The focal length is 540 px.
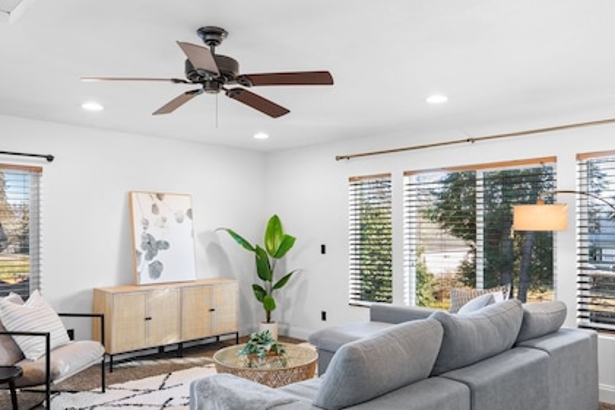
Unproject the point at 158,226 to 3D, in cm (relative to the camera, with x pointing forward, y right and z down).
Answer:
(570, -161, 24)

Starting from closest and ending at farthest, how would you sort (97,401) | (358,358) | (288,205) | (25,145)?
(358,358) < (97,401) < (25,145) < (288,205)

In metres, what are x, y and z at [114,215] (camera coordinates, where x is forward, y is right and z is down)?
(5.43, -1.99, 0.11)

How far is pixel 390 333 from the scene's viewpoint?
2315 mm

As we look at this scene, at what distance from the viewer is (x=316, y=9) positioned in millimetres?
2612

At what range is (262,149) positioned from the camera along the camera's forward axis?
6712 millimetres

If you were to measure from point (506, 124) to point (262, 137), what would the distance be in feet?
8.14

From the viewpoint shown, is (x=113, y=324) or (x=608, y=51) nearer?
(x=608, y=51)

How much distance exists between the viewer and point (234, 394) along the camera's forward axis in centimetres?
218

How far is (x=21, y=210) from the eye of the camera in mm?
4796

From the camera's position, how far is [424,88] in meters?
4.02

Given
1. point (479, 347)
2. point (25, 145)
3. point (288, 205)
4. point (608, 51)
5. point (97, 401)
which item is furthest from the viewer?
point (288, 205)

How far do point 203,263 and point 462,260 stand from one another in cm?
287

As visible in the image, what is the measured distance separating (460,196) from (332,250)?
5.34ft

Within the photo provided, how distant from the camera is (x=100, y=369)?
4.81 meters

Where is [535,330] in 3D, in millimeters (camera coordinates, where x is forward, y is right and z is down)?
(3351, 1404, 780)

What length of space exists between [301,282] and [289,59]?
3604 mm

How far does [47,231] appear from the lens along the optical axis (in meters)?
4.90

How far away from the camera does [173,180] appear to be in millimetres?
5943

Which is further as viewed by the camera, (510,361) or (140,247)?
(140,247)

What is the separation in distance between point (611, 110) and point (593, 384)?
2069 mm

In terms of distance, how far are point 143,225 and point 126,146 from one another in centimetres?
84

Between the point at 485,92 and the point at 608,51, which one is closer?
the point at 608,51
